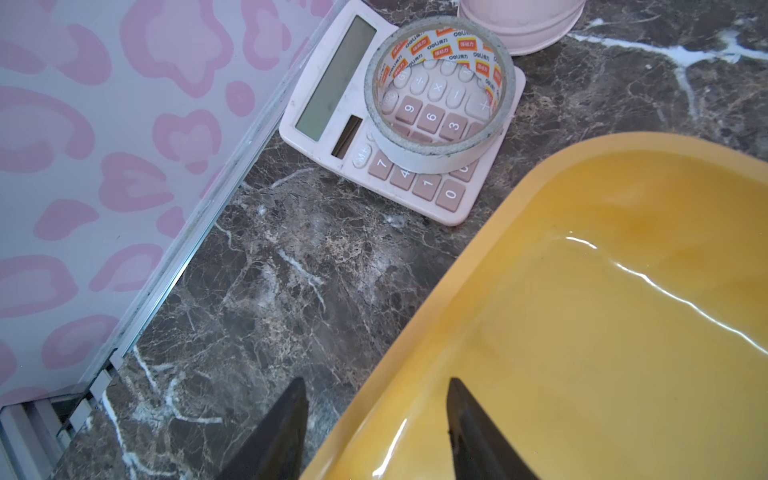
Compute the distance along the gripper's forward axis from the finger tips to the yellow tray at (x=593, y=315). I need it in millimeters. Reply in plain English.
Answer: Along where the gripper points, the separation between its tips and the yellow tray at (x=593, y=315) is 53mm.
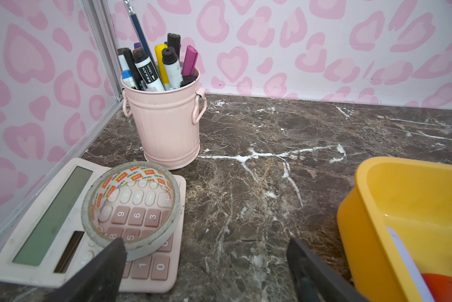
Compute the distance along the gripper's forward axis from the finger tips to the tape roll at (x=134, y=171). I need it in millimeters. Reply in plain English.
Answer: Along where the gripper points, the separation between its tips and the tape roll at (x=134, y=171) is 104mm.
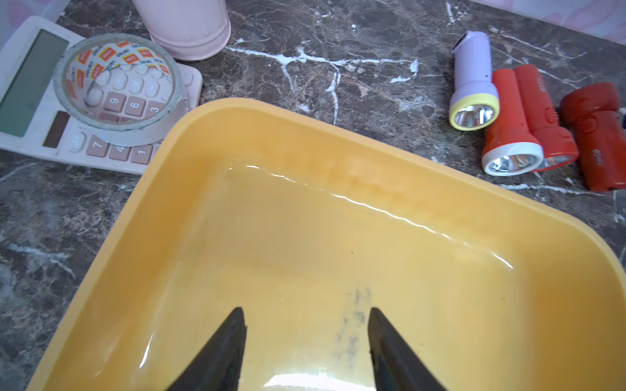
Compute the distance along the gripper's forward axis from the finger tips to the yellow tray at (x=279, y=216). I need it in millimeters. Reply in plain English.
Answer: Along where the gripper points, the separation between its tips and the yellow tray at (x=279, y=216) is 118mm.
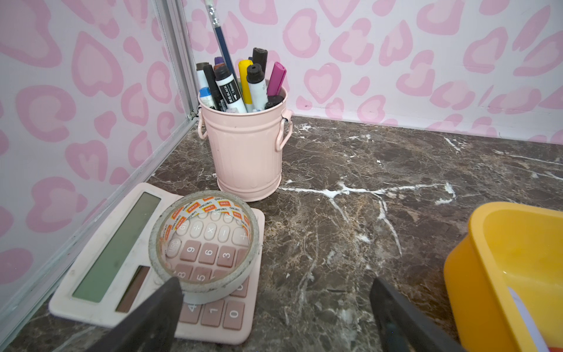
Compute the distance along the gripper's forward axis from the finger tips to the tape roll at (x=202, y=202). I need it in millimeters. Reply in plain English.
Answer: Along where the gripper points, the separation between its tips and the tape roll at (x=202, y=202) is 105mm.
